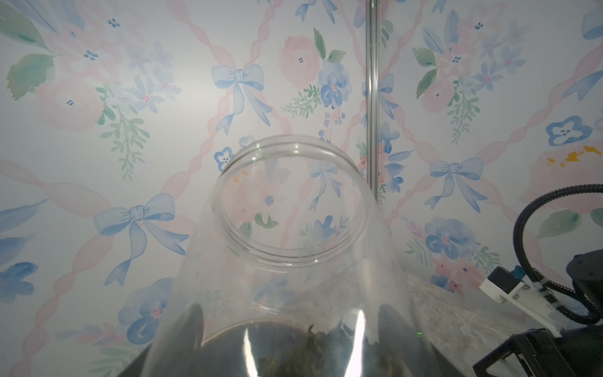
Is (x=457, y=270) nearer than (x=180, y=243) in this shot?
No

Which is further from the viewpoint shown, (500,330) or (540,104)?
(500,330)

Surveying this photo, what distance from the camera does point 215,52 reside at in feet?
1.690

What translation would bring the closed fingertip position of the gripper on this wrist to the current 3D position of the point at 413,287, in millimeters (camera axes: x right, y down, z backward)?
(386, 247, -605)

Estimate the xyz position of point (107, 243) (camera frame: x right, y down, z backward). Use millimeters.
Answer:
(-391, 99, -433)

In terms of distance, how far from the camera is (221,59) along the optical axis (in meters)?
0.525

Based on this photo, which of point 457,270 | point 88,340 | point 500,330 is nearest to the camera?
point 88,340

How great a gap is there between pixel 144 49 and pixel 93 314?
523 millimetres

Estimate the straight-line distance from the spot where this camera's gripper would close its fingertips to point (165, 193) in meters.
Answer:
0.496

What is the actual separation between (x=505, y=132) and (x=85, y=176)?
3.176 ft

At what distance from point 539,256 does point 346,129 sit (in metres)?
0.631

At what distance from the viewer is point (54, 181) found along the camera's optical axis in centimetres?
38.0

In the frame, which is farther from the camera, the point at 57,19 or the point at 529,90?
the point at 529,90

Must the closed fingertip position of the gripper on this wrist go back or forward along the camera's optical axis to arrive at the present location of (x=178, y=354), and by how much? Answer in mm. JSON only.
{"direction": "back", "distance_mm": 31}

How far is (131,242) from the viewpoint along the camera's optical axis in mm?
457

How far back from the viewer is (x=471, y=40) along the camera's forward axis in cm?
56.9

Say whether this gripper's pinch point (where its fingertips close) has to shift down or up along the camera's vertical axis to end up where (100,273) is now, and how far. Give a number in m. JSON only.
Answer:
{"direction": "down", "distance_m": 0.105}

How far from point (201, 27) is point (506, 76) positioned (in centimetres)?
75.5

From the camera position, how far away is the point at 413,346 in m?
0.071

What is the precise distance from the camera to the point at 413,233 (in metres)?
0.819

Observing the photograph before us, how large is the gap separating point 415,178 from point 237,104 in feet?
2.127

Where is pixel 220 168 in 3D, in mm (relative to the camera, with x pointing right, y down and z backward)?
(-202, -59, -552)

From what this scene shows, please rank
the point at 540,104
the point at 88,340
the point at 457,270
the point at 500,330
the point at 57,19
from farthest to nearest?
the point at 457,270, the point at 500,330, the point at 540,104, the point at 88,340, the point at 57,19

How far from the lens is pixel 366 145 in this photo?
86.6cm

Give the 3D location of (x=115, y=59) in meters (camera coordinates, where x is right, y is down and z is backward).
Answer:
(-0.355, -0.244, -0.410)

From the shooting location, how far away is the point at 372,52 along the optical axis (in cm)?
78.8

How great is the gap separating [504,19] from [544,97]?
0.202 m
